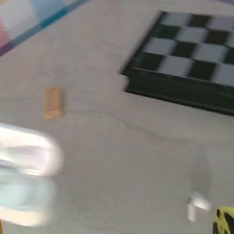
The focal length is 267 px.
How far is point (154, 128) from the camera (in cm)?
39.0
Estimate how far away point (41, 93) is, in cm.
49.7
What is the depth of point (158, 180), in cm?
33.9
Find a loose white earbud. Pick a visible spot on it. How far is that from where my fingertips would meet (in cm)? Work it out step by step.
Where the fingertips would meet: at (106, 221), depth ≈ 9.3 cm
Loose white earbud: at (197, 205), depth ≈ 30.0 cm
Forward = object depth - fingertip depth = 30.0 - 9.3 = 20.7 cm
Right of the fingertips ≈ 10.6 cm
Down from the fingertips ≈ 6.0 cm
Straight-line distance = √(forward² + right² + down²) = √(20.7² + 10.6² + 6.0²) = 24.0 cm
